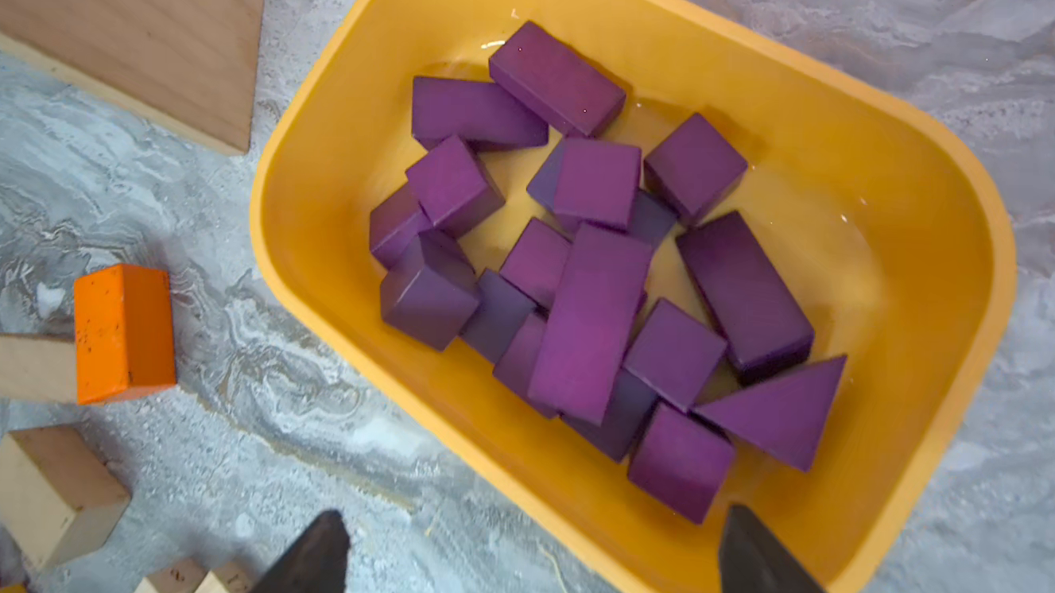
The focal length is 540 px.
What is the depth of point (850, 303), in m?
0.216
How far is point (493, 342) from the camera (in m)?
0.233
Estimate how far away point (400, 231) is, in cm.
23.7
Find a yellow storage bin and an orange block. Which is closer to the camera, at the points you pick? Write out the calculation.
Yellow storage bin: pixel (866, 198), depth ≈ 20.7 cm
Orange block: pixel (123, 317), depth ≈ 26.2 cm
Comparison: 20.7 < 26.2
Answer: yellow storage bin
